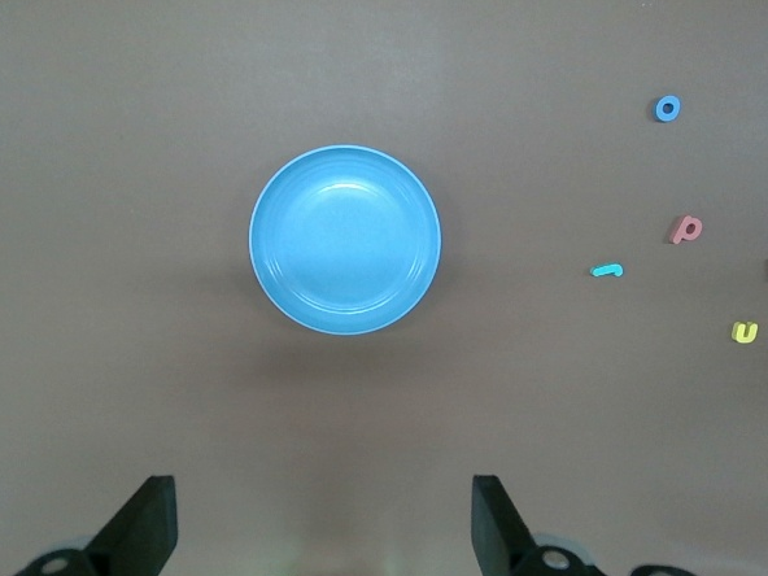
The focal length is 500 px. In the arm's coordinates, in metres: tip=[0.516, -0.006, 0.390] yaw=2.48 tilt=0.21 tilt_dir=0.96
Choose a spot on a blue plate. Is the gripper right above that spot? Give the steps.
Blue plate: pixel (345, 225)
Where the gripper would land: (342, 248)
Gap right in the picture: about 0.004 m
Gap up in the picture: about 0.024 m
Picture right, in the arm's axes = (cos(yaw), sin(yaw)) = (cos(2.48), sin(2.48)) = (-0.789, 0.614)
Picture up, in the arm's axes = (-sin(yaw), cos(yaw)) = (-0.614, -0.789)
Move = gap right * picture right + gap up * picture up = 0.004 * (-0.789, 0.614) + 0.024 * (-0.614, -0.789) = (-0.018, -0.016) m
Target = tip + move = (0.516, -0.006) + (-0.018, -0.016) = (0.498, -0.022) m
Length of the move = sqrt((-0.018)^2 + (-0.016)^2) = 0.024 m
Lined up (within 0.02 m)? 0.024 >= 0.02, so no
